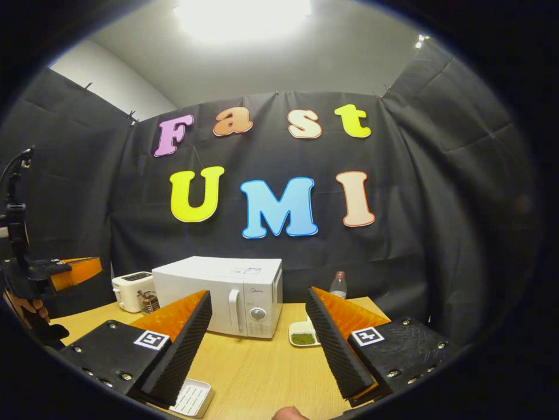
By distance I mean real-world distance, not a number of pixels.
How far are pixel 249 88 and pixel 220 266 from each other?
7.941 ft

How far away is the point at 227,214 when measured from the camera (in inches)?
34.48

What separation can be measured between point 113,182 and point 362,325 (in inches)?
54.57

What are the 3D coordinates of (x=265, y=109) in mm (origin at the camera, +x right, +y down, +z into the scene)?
(-63, -684, 977)

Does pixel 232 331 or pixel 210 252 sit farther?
pixel 210 252

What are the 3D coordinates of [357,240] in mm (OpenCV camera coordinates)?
(373, 161, 823)

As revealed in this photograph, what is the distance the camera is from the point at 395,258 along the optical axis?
2.546ft

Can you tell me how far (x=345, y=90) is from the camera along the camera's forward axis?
106.6 cm

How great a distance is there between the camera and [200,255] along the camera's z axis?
2.779 ft

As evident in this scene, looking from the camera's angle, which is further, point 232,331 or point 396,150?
point 396,150

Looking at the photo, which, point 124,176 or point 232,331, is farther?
point 124,176

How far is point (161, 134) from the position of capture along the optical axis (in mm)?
966

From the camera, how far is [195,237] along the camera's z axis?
0.859 m

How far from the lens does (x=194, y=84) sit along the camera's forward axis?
171.0 cm

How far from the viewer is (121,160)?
0.897 m

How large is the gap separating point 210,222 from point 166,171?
45.4 centimetres

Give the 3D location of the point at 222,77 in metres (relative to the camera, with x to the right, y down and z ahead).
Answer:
(-0.623, -1.874, 1.675)

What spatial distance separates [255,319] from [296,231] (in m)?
0.489

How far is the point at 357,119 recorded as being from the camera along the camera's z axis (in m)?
0.938

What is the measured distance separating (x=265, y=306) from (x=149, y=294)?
482mm

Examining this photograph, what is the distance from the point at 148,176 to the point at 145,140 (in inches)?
13.64
